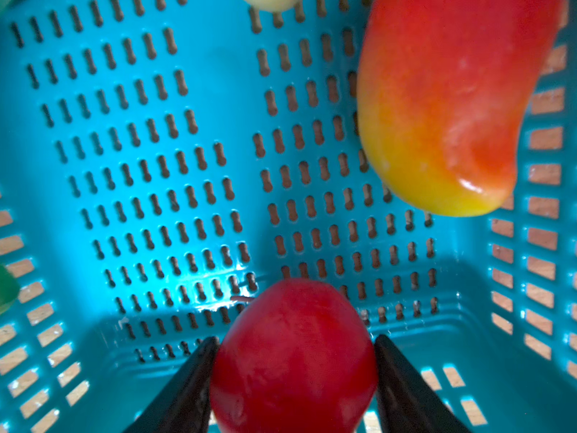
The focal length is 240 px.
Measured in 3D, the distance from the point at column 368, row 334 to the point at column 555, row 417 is 76 mm.
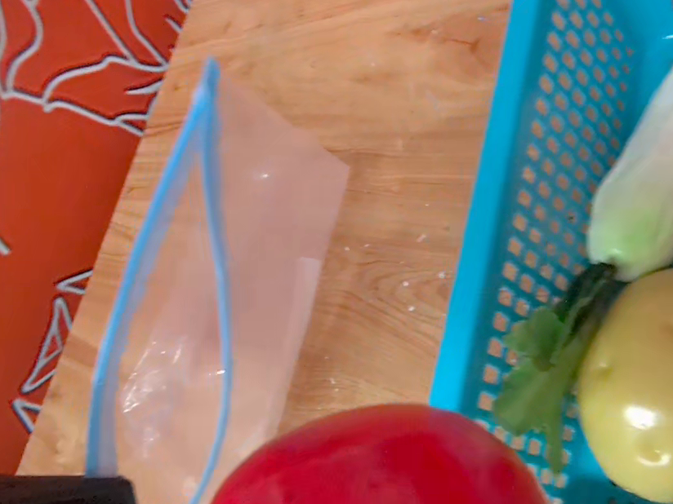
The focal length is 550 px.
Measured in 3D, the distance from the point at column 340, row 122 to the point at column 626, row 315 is 301 mm.
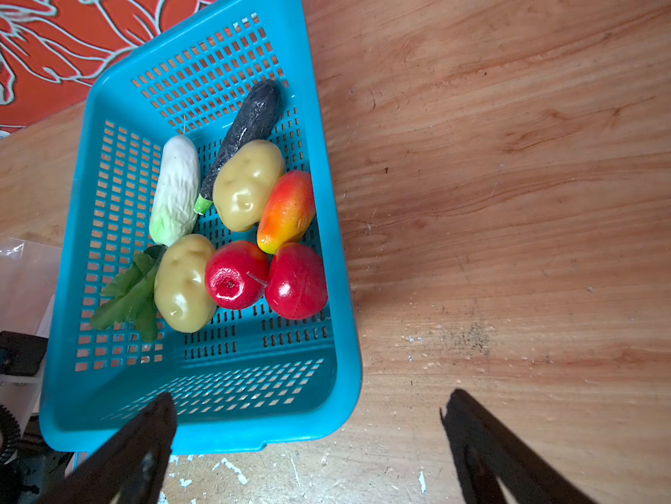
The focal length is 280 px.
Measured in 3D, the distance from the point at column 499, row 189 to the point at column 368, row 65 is 192 mm.
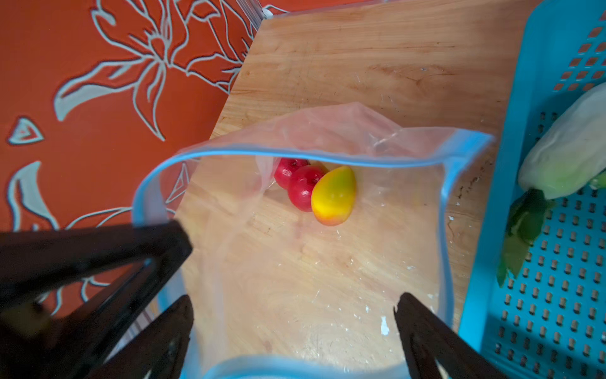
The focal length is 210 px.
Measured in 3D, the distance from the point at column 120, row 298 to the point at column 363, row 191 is 294 mm.
